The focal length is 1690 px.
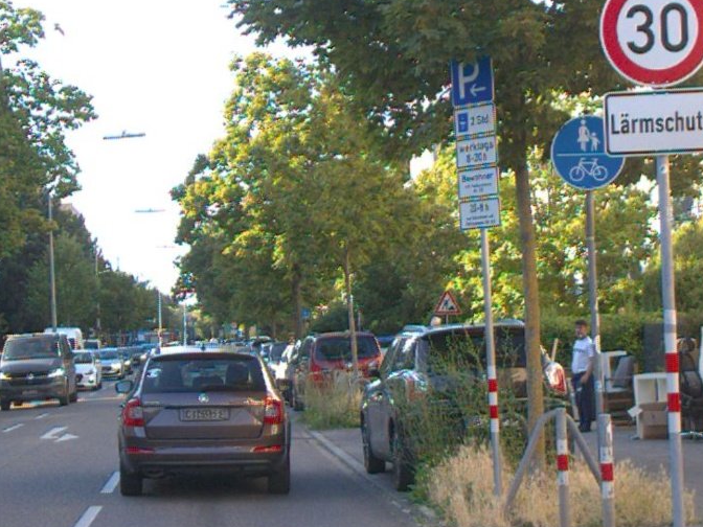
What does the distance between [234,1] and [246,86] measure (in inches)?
1377

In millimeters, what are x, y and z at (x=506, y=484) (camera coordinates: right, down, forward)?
(1299, 1770, 14282)

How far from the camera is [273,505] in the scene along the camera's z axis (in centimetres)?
1565

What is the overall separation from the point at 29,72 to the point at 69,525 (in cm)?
2965

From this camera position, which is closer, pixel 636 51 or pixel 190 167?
pixel 636 51

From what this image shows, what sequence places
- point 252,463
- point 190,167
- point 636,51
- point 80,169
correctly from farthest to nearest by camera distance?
point 190,167 → point 80,169 → point 252,463 → point 636,51

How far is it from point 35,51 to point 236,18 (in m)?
25.7

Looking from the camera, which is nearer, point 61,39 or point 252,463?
point 252,463

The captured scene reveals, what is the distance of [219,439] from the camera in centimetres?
1580

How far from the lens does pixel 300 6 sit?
14611 mm

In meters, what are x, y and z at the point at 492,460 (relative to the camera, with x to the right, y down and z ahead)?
(1.18, 1.58, 14.29)

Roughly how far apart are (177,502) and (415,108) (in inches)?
169

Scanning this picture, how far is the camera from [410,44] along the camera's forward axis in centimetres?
1317

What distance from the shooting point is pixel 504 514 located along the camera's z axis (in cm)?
1310

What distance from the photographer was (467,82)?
44.6 ft

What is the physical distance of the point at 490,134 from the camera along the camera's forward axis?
13471 mm

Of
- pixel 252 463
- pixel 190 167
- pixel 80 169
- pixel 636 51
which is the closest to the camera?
pixel 636 51

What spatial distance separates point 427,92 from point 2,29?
28482mm

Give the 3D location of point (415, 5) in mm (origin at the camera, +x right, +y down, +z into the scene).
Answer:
(484, -1886, 13132)

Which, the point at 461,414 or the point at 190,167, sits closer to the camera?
the point at 461,414

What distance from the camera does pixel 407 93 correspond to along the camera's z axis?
15603 mm

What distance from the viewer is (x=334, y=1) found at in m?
14.5

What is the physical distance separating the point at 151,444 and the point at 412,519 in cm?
280
